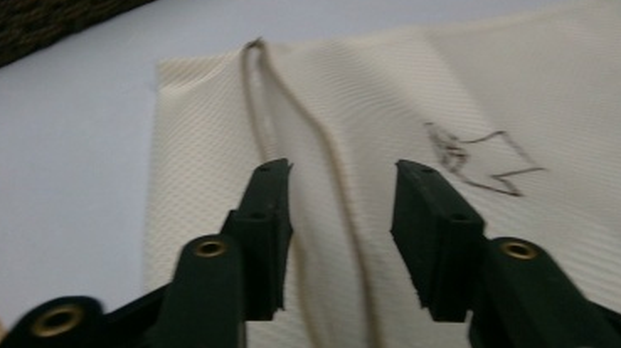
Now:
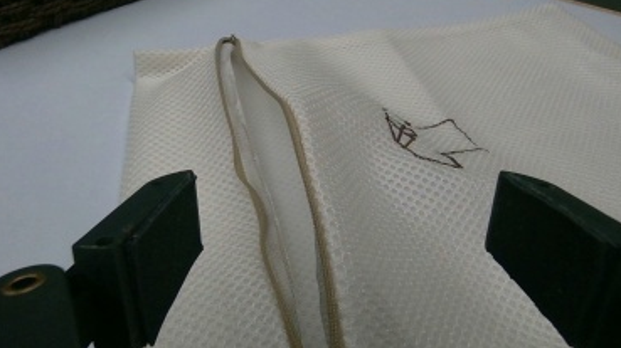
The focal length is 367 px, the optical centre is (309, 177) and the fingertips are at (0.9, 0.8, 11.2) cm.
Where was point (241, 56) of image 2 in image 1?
[268, 62]
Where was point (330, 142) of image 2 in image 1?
[368, 166]
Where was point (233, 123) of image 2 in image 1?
[262, 143]
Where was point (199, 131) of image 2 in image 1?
[226, 151]
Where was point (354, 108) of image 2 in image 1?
[392, 121]
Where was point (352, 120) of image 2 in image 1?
[391, 136]
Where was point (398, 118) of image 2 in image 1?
[441, 131]
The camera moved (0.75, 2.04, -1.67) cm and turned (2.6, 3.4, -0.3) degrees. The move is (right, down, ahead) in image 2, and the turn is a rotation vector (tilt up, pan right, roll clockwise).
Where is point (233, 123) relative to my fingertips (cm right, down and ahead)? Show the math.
In image 1: (262, 143)
Lens distortion: small
Corrected for the turn = (262, 143) rotated by (-2.6, -3.4, 0.3) degrees = (240, 159)
Parallax in y = 159 - 123 = 36 px
Pixels from centre = 159 - 177 = -18 px
Depth = (focal length * move down - pixels from centre * move ahead) / parallax = (367 * 2.04 - (-18) * (-1.67)) / 36 = (748.68 - 30.06) / 36 = 718.62 / 36 = 20.0 cm
Right of the camera = (x - centre x) * depth / focal length = (233 - 309) * 20.0 / 367 = -4.1 cm
Down from the camera = (y - centre y) * depth / focal length = (123 - 177) * 20.0 / 367 = -2.9 cm
Offset = (right, down, depth) - fingertips = (-4.1, -2.9, 20.0) - (0.9, 0.8, 11.2) = (-5.0, -3.7, 8.8) cm
Between the fingers? no
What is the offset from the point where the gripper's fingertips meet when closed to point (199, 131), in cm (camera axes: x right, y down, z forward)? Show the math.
In image 1: (226, 151)
Lens distortion: small
Corrected for the turn = (226, 151) rotated by (-2.6, -3.4, 0.3) degrees = (203, 167)
Parallax in y = 167 - 131 = 36 px
Pixels from centre = 167 - 177 = -10 px
Depth = (focal length * move down - pixels from centre * move ahead) / parallax = (367 * 2.04 - (-10) * (-1.67)) / 36 = (748.68 - 16.7) / 36 = 731.98 / 36 = 20.3 cm
Right of the camera = (x - centre x) * depth / focal length = (199 - 309) * 20.3 / 367 = -6.1 cm
Down from the camera = (y - centre y) * depth / focal length = (131 - 177) * 20.3 / 367 = -2.5 cm
Offset = (right, down, depth) - fingertips = (-6.1, -2.5, 20.3) - (0.9, 0.8, 11.2) = (-7.0, -3.3, 9.1) cm
Between the fingers? no
